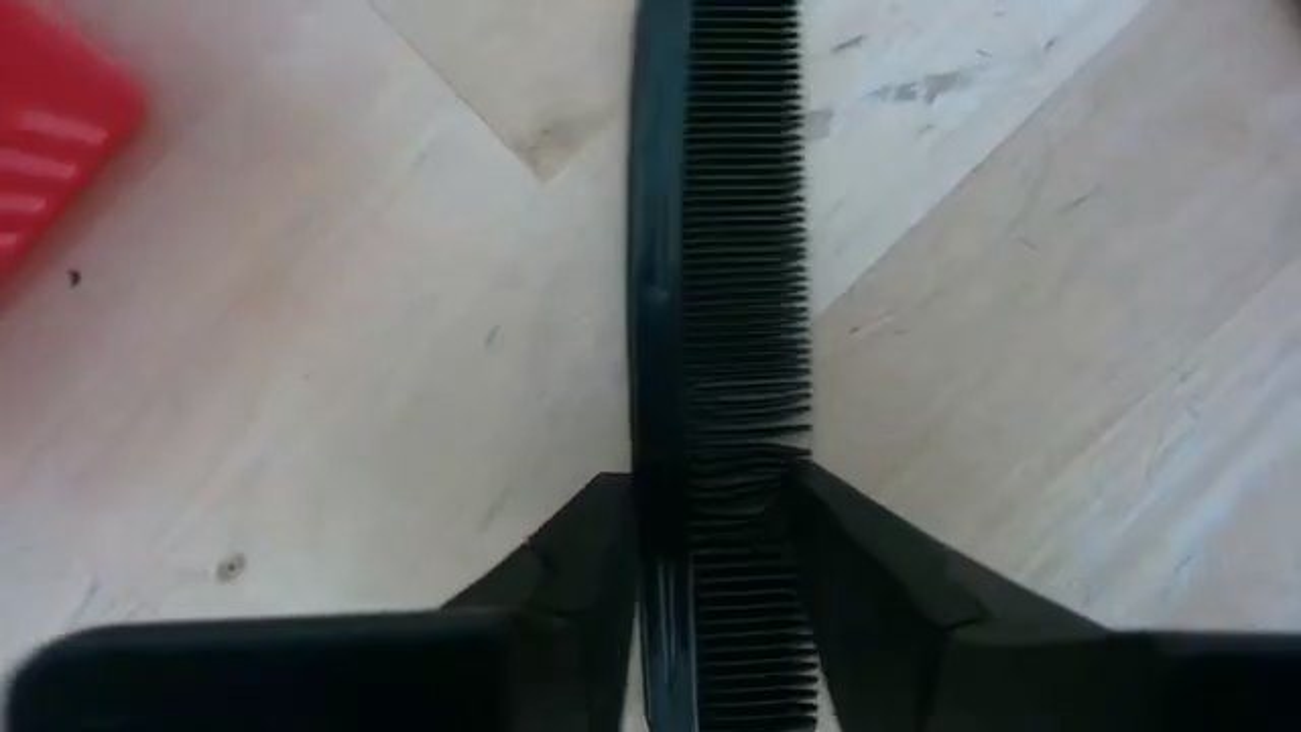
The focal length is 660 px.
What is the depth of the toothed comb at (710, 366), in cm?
9.8
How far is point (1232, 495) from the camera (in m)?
0.097
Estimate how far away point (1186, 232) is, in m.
0.093
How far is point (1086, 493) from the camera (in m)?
0.098
